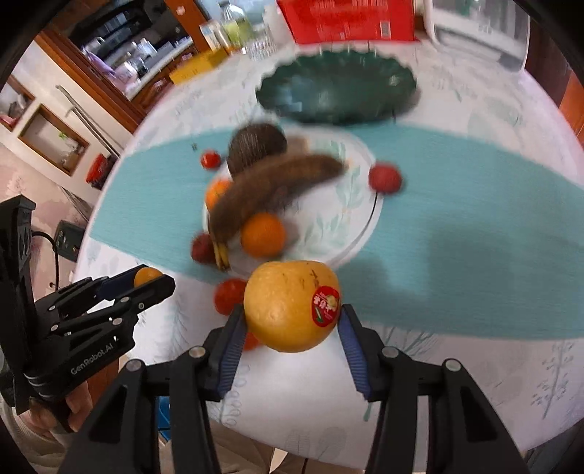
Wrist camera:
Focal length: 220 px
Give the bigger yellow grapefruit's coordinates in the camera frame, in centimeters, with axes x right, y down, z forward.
(-0.1, 2.2, 10.0)
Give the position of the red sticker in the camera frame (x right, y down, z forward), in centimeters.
(1.5, 2.3, 10.3)
